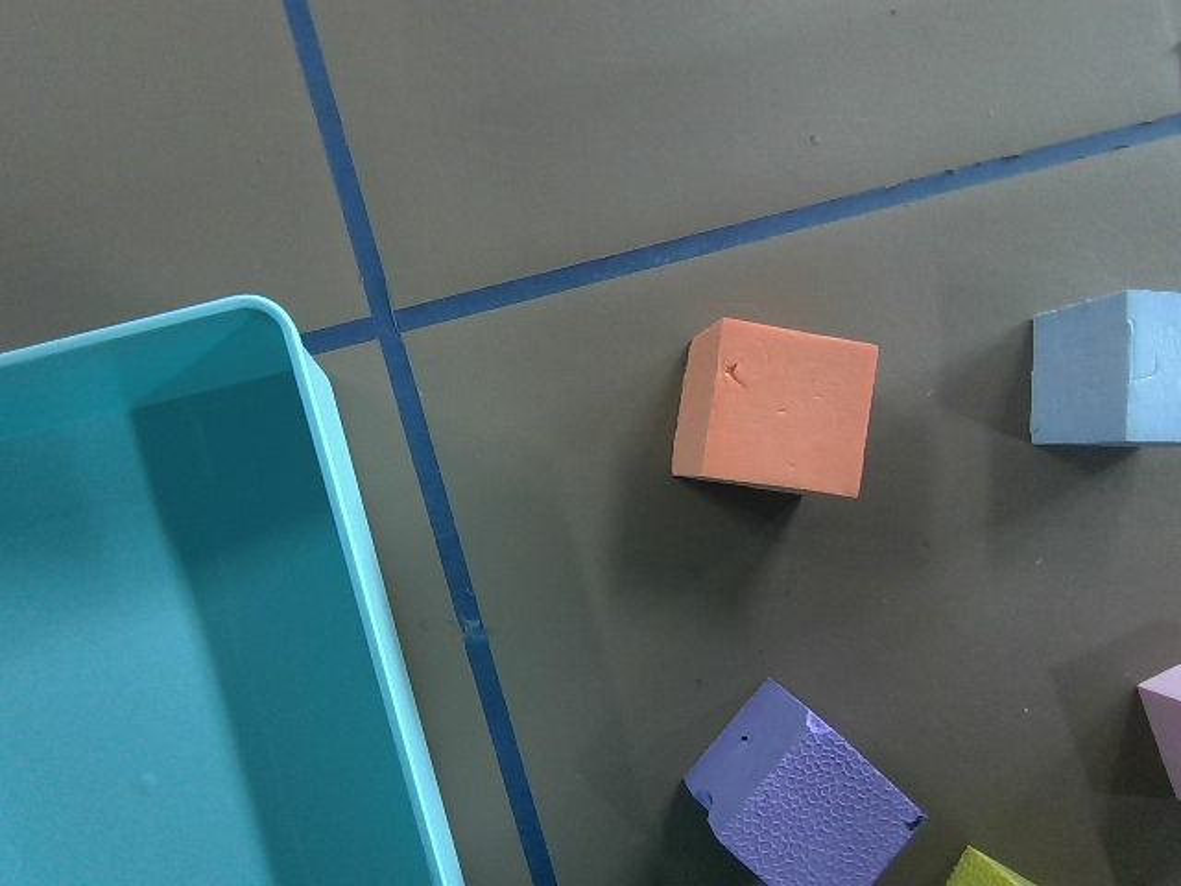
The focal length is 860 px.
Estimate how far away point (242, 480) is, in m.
0.355
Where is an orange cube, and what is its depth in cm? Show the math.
Location: (777, 397)
Edges: (764, 488), (786, 329)
Size in the image = √((786 - 764)² + (488 - 329)²) = 161 px
Physical size ≈ 6.1 cm
Distance = focal length · physical size / size in the image = 860 · 6.1 / 161 = 32.6 cm
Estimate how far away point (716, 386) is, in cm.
32.4
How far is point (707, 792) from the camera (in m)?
0.355
